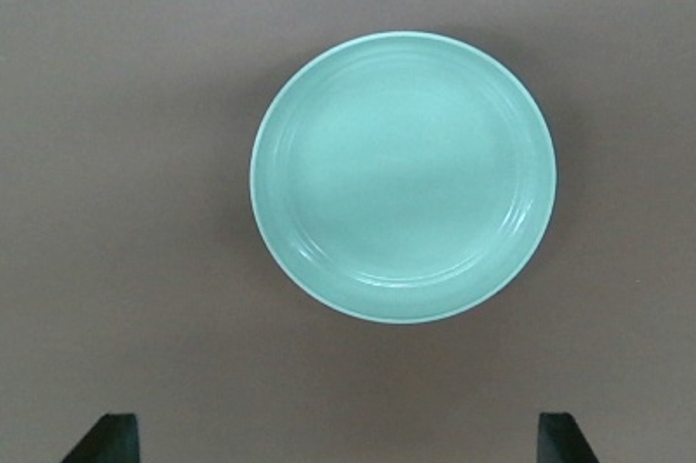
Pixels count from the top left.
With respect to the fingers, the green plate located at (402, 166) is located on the right.
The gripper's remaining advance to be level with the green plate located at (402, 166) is 0.29 metres.
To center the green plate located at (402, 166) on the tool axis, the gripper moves 0.02 metres to the right and 0.04 metres up.
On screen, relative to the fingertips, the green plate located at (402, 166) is higher.
